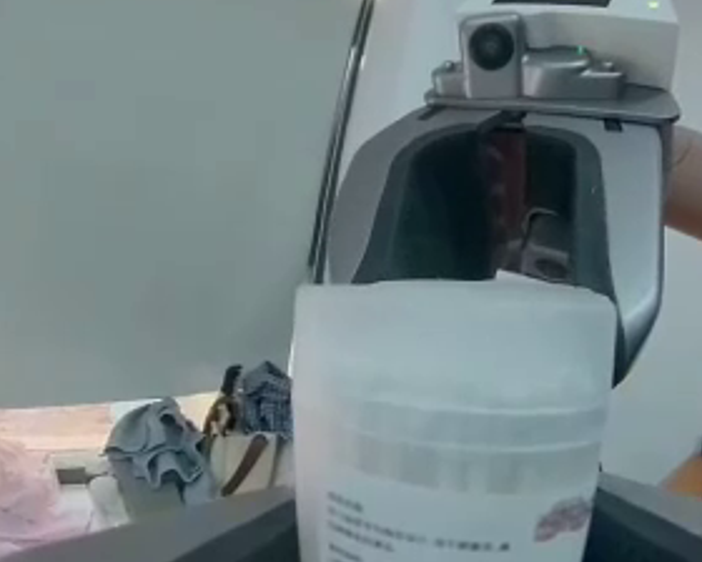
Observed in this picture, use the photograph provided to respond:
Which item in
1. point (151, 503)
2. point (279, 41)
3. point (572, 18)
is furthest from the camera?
point (279, 41)

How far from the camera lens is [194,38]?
2.853 ft

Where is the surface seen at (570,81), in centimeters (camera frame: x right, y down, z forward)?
(7.7, -7.6, 11.4)

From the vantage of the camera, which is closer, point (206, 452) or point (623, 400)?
point (206, 452)

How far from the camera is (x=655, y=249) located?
6.8 cm

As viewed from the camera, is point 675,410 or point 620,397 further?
point 620,397

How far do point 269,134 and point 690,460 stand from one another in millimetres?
1735

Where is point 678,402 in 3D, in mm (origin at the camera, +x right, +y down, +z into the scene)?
(1208, 483, 1051)

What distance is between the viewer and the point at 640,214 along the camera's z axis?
7.5 cm

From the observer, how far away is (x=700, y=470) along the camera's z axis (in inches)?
32.37

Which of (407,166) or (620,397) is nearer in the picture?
(407,166)

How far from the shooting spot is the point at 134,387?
952 millimetres

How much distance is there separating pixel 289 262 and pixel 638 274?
1.082 metres

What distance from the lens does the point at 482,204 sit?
0.144 metres

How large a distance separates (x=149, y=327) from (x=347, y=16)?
1.040 meters

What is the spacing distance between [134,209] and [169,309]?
0.848 feet

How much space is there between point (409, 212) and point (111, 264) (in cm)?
96.7

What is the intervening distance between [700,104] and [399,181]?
1.776m

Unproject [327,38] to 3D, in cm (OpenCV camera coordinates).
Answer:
(-10.0, -71.2, 103.6)

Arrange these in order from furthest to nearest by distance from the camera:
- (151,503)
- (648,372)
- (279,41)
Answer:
(648,372)
(279,41)
(151,503)

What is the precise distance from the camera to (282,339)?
115.3cm

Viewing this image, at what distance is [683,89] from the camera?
3.549 feet

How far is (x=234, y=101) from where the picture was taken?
0.956 metres
